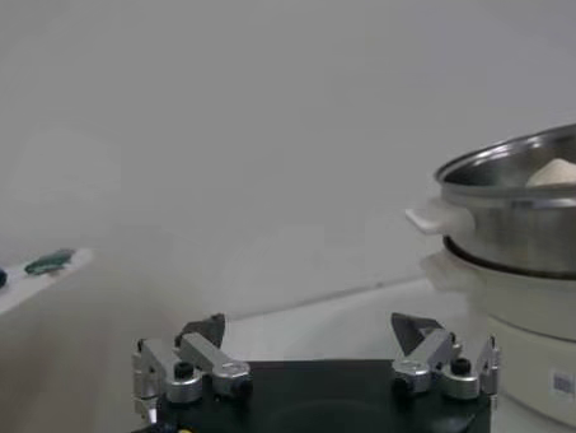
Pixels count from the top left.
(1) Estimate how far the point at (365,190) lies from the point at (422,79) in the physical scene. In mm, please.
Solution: Approximately 193 mm
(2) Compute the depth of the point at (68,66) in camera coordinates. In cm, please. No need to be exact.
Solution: Approximately 66 cm
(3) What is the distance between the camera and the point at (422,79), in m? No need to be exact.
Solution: Approximately 0.65 m
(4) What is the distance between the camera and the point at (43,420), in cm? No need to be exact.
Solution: Approximately 83 cm
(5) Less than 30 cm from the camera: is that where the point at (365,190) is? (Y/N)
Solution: N
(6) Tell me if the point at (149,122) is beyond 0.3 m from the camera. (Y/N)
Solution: Y
